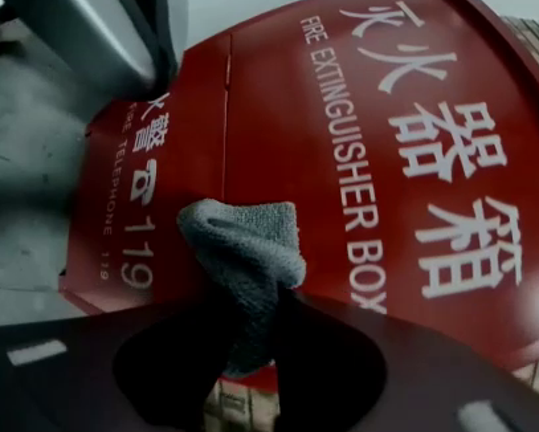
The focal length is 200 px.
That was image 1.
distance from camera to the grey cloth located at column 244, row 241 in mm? 101
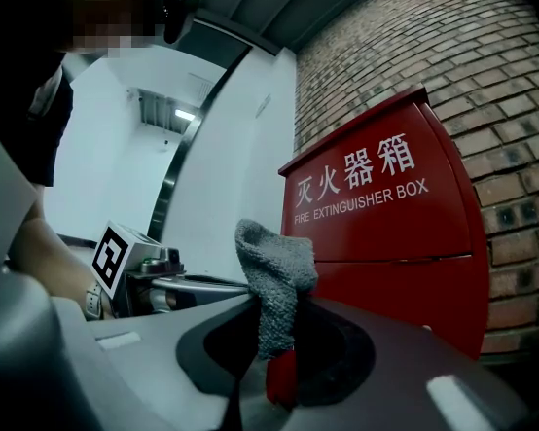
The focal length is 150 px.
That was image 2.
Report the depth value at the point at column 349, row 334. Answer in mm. 49
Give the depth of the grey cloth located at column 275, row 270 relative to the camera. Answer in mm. 94
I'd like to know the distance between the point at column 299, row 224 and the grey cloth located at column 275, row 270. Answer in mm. 198
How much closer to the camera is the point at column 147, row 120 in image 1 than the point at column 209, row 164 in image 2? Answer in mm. 470
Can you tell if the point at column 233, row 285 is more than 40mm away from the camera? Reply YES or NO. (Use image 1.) YES
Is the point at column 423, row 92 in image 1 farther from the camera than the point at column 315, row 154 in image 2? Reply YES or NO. NO
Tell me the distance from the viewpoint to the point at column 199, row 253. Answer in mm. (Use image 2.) 552
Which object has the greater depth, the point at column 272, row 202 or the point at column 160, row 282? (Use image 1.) point at column 160, row 282
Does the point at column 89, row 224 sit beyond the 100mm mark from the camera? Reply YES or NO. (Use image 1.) YES
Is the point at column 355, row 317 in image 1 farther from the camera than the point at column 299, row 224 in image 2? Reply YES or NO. NO
